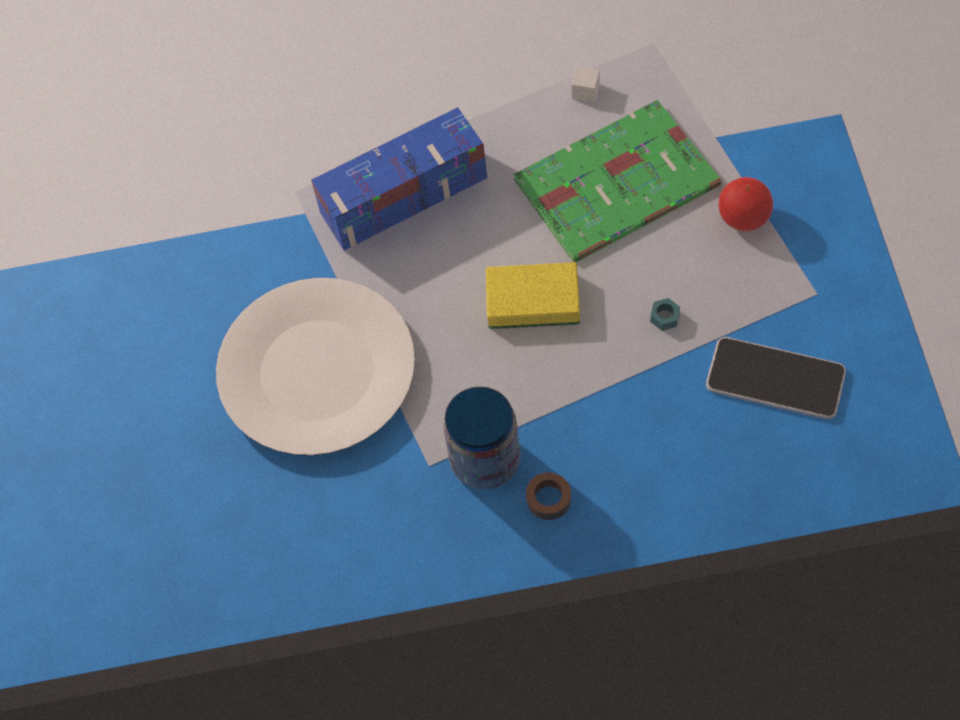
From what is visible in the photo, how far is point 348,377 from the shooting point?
2.017 m

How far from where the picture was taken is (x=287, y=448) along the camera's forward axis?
6.438 ft

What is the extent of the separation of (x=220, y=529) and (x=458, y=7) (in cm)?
178.9

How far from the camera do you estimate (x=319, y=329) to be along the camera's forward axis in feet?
6.728

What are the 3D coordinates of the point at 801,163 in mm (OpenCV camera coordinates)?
(400, -244, 2122)

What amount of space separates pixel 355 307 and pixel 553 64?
145.5cm

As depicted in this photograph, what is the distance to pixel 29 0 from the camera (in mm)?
3548

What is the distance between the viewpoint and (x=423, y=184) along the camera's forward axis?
2079 millimetres

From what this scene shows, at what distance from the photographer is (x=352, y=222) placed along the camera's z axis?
2.065 meters

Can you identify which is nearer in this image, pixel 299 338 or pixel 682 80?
pixel 299 338

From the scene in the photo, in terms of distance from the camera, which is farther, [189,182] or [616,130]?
[189,182]

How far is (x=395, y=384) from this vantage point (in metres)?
1.997

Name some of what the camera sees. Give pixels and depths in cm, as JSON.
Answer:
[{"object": "jar", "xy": [482, 437], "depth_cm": 184.9}, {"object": "plate", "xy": [315, 366], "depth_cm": 202.7}]

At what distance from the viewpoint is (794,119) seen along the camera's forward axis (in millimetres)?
3278

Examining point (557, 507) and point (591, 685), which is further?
point (557, 507)

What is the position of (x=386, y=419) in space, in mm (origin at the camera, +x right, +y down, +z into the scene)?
(-108, 69, 1971)

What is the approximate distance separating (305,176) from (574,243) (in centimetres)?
131.6

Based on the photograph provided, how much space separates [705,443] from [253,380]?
1.758 ft
